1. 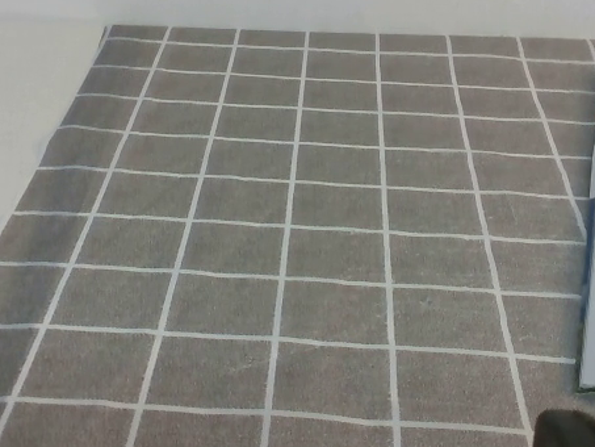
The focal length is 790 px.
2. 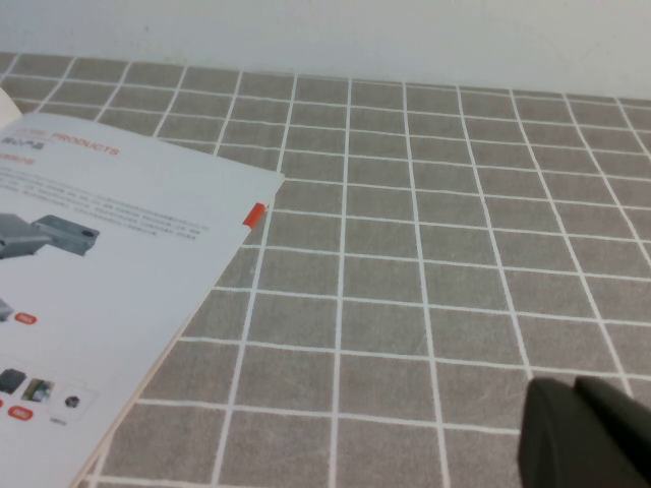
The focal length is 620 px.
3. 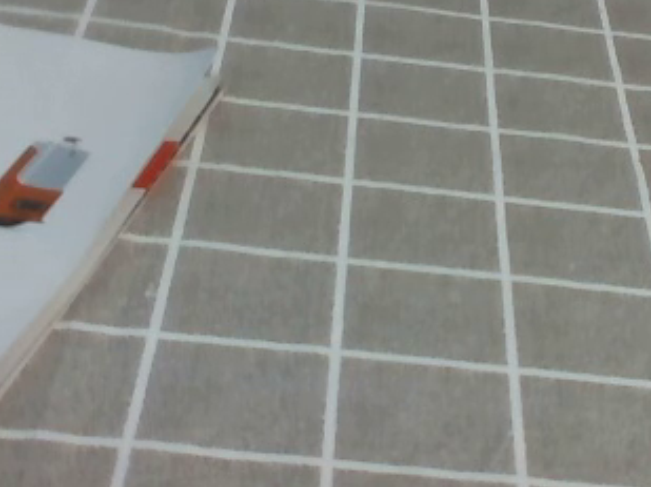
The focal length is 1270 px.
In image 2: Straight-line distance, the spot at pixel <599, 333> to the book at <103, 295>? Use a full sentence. As the crow flies, the spot at pixel <599, 333> to the book at <103, 295> is 26.7 cm.
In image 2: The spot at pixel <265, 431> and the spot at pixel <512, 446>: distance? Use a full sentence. distance from the spot at pixel <265, 431> to the spot at pixel <512, 446> is roughly 11.1 cm
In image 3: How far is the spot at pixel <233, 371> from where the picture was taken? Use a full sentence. The scene depth at the spot at pixel <233, 371> is 32.9 cm.
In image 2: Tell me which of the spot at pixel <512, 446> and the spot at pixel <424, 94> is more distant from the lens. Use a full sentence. Seen from the camera, of the spot at pixel <512, 446> and the spot at pixel <424, 94> the further one is the spot at pixel <424, 94>.
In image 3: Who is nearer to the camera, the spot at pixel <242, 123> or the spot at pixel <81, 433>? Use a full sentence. Measured from the camera, the closer of the spot at pixel <242, 123> and the spot at pixel <81, 433> is the spot at pixel <81, 433>.
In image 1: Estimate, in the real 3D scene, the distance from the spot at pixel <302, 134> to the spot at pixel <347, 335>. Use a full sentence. Taking depth into account, the spot at pixel <302, 134> and the spot at pixel <347, 335> are 17.1 cm apart.
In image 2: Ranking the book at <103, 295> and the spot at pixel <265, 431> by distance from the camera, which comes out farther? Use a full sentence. Given the book at <103, 295> and the spot at pixel <265, 431>, the farther one from the lens is the book at <103, 295>.
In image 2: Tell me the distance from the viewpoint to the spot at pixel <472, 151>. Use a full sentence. From where the picture was taken, the spot at pixel <472, 151> is about 47.8 cm away.
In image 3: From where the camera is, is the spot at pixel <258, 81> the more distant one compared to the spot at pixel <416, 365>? Yes
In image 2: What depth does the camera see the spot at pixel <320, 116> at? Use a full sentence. Along the camera's viewing axis, the spot at pixel <320, 116> is 50.3 cm out.
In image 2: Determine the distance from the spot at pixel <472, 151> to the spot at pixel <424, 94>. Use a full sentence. The Euclidean distance from the spot at pixel <472, 151> to the spot at pixel <424, 94> measures 9.6 cm.
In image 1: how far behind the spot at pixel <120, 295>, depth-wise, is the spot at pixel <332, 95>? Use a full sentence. Subtracting the depth of the spot at pixel <120, 295> from that of the spot at pixel <332, 95> gives 15.7 cm.
